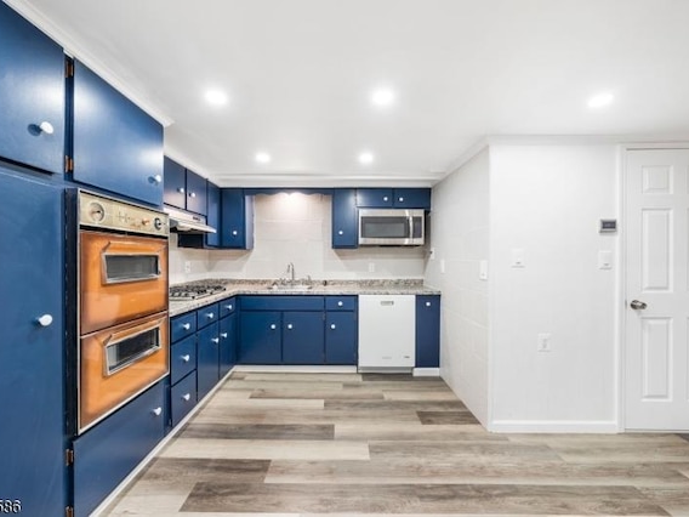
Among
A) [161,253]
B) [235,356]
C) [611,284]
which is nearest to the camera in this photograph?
[161,253]

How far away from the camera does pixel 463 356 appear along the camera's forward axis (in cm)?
301

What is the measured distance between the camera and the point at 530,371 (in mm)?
2482

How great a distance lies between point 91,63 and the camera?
1566 mm

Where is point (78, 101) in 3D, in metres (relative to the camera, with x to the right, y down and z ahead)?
(-1.21, -0.72, 1.50)

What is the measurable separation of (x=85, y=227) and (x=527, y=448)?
2.94 m

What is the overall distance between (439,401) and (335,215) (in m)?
2.31

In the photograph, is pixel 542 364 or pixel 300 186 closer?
pixel 542 364

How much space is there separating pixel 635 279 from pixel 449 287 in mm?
1439

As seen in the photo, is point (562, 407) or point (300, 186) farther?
point (300, 186)

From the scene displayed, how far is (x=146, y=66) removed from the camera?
5.35 ft

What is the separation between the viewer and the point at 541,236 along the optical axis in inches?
97.6

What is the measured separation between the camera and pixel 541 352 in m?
2.48

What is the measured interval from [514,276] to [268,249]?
2.96 metres

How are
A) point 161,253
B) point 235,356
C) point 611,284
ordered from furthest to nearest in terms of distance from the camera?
point 235,356 → point 611,284 → point 161,253

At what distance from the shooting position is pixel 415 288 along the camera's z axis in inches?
159

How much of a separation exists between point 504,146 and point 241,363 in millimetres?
3386

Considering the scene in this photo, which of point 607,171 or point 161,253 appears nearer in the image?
point 161,253

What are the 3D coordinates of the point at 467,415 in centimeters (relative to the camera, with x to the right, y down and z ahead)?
(103, 131, 276)

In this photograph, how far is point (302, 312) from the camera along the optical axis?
12.3ft

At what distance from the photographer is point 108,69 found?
1.65m

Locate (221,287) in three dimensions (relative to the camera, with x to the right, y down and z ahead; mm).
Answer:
(-1430, 331, 3819)

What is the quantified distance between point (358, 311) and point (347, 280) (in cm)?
67
